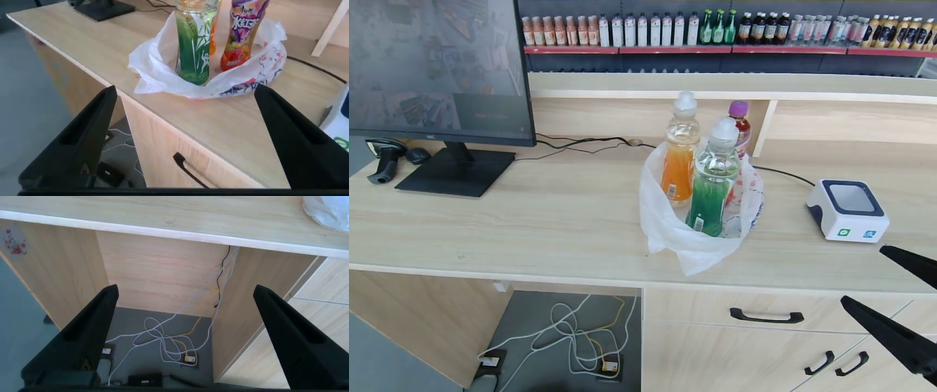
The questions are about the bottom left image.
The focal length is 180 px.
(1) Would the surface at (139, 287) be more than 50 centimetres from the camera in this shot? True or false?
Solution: true
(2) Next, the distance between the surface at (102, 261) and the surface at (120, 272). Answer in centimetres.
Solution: 11.9 centimetres
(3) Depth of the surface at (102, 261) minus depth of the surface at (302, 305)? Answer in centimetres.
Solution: 53.7 centimetres
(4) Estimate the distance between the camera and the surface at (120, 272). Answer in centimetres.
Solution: 110.7 centimetres
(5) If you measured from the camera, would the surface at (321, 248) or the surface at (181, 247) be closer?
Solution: the surface at (321, 248)
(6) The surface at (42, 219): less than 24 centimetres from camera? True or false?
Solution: false
